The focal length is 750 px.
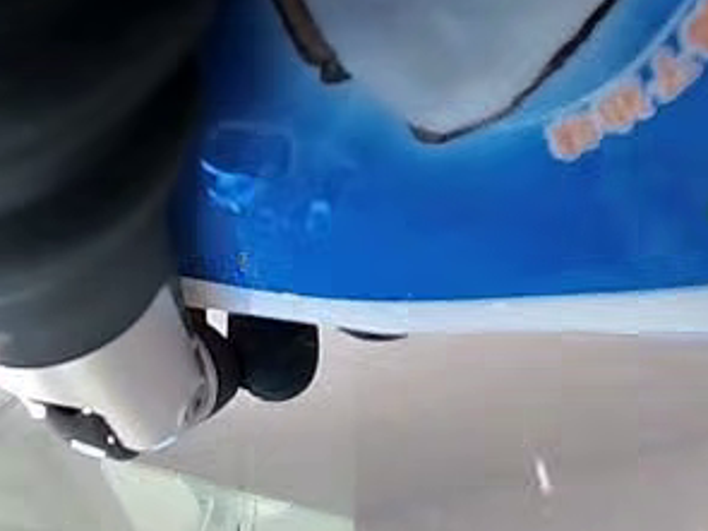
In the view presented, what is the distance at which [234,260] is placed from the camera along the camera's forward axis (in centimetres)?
11.5

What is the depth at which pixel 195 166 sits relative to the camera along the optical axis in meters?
0.110

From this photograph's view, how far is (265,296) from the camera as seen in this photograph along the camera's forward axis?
0.387 ft

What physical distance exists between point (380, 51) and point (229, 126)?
0.025 metres

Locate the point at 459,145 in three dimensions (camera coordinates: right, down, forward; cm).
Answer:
(1.3, -1.5, 9.9)

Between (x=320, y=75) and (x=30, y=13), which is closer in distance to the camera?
(x=30, y=13)

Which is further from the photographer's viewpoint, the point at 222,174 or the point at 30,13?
the point at 222,174

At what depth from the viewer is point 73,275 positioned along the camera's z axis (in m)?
0.088

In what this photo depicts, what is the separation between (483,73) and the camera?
0.093 metres

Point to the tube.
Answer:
[644,75]

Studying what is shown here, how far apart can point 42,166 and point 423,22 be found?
0.151 ft

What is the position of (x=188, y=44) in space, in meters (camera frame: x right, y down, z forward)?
(-0.019, -0.025, 0.088)

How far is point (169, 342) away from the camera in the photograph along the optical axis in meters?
0.113

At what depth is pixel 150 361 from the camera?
11.2cm

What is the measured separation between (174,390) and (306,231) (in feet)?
0.110

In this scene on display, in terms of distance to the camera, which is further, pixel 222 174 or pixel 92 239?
pixel 222 174

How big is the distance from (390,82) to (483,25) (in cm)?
1.2

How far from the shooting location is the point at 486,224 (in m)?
0.110
